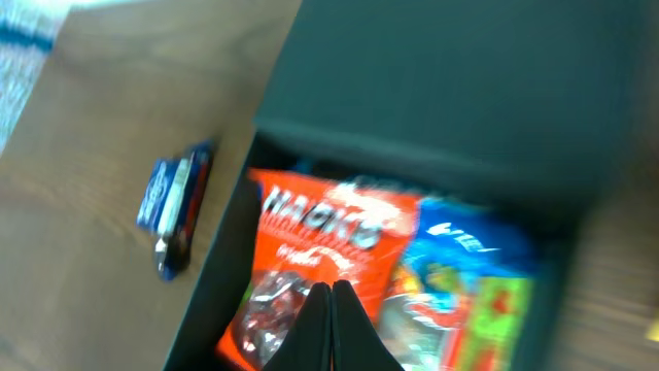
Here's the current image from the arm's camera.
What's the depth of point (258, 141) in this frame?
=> 0.24m
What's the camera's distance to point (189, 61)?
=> 0.43m
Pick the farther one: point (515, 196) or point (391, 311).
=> Point (391, 311)
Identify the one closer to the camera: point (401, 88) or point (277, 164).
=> Point (401, 88)
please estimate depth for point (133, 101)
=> 0.46m
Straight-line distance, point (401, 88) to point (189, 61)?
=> 0.34m
